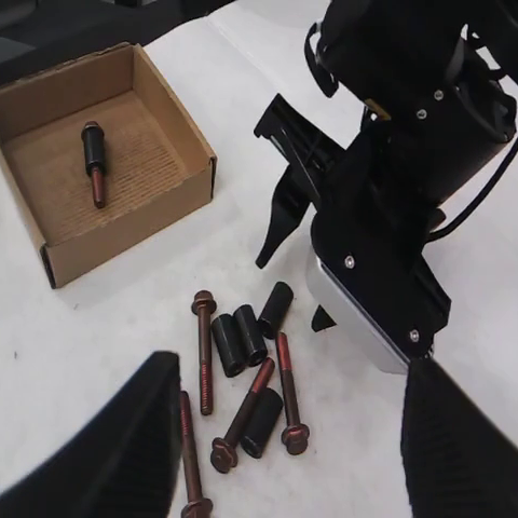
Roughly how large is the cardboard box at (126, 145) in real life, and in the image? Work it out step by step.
True size ≈ 12.5 cm
Edges: (13, 194), (190, 118)
Size in the image = √((190 − 13)² + (194 − 118)²) = 193 px
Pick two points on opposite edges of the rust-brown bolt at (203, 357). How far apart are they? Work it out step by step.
True size ≈ 7.8 cm
Edges: (203, 290), (203, 414)
Size in the image = 414 − 290 = 124 px
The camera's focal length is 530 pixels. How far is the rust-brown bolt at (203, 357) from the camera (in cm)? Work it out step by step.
Distance = focal length × true size / size in the image = 530 × 7.8 / 124 = 33.3 cm
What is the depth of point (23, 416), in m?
0.30
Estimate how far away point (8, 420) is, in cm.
29.9
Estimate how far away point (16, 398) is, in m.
0.31
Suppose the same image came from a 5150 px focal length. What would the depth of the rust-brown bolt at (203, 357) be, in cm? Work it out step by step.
Distance = focal length × true size / size in the image = 5150 × 7.8 / 124 = 324.0 cm
